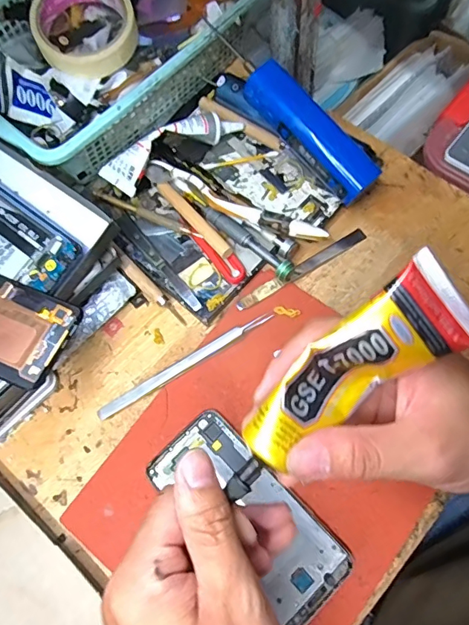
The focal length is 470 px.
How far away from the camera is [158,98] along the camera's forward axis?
0.425 meters

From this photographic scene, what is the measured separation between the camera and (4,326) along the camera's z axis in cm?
32.9

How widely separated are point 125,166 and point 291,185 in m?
0.147

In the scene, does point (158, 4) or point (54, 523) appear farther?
point (158, 4)

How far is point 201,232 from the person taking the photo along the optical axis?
1.323 feet

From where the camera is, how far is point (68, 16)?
0.451 meters

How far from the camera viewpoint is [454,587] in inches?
13.94

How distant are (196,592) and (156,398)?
0.627ft

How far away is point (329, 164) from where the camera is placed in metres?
0.384

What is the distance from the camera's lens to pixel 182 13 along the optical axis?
0.448 m

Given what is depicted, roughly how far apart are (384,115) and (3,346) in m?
0.490

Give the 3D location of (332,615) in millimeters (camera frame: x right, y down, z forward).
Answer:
(65, 201, 312)

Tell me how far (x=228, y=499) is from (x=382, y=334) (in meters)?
0.103

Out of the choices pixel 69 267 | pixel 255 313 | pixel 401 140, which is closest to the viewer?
pixel 69 267

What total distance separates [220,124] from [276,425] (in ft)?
1.013

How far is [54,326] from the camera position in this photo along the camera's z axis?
0.326m

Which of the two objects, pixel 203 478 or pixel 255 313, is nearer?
pixel 203 478

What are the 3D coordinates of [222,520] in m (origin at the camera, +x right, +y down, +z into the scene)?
(-0.005, 0.090, 0.205)

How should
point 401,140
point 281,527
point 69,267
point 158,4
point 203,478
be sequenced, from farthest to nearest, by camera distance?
point 401,140 → point 158,4 → point 69,267 → point 281,527 → point 203,478

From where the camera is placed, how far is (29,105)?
0.426 m

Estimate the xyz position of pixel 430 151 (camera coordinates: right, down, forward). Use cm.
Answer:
(19.4, -16.0, 47.1)
